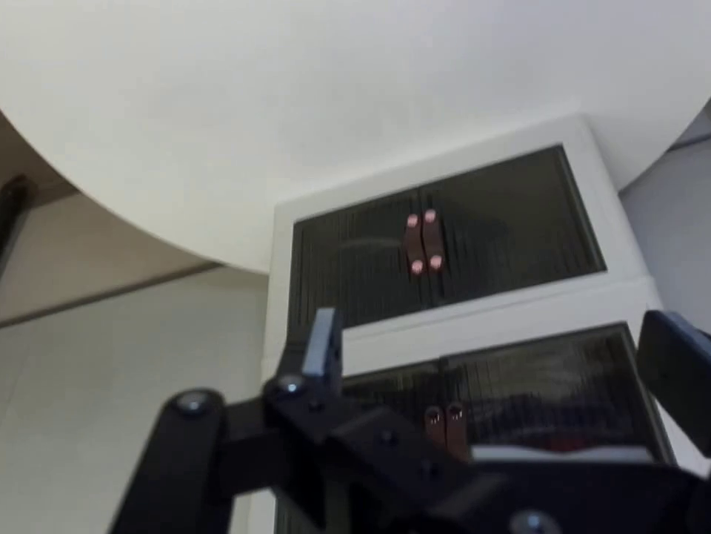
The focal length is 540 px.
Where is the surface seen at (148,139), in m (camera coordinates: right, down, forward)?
(-0.276, -0.171, 0.743)

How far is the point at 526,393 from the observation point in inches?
20.95

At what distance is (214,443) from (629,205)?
95.5 cm

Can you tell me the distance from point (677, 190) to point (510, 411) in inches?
22.97

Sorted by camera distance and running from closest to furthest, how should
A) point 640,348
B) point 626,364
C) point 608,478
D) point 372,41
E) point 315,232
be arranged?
point 608,478
point 640,348
point 626,364
point 372,41
point 315,232

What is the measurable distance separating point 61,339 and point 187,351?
1.372ft

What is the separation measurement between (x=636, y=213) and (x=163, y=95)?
749 millimetres

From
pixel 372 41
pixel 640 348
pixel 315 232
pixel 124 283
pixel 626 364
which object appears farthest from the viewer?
pixel 124 283

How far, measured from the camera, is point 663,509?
0.273ft

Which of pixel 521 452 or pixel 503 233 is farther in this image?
pixel 503 233

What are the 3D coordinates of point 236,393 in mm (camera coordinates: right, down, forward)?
(-217, 232, 1013)

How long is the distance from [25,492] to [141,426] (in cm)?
28.0

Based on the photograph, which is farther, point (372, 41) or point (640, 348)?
point (372, 41)

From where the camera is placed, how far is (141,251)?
4.574ft

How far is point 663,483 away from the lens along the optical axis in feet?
0.291

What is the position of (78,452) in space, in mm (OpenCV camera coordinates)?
(-553, 371, 1122)

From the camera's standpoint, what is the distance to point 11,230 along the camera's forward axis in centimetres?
175.7

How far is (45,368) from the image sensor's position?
4.294ft

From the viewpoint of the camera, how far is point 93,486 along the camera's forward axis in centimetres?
105.7

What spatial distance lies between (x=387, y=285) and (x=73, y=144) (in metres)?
0.463

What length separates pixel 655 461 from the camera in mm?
449

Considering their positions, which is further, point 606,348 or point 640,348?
point 606,348

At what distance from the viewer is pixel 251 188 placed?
2.710 ft
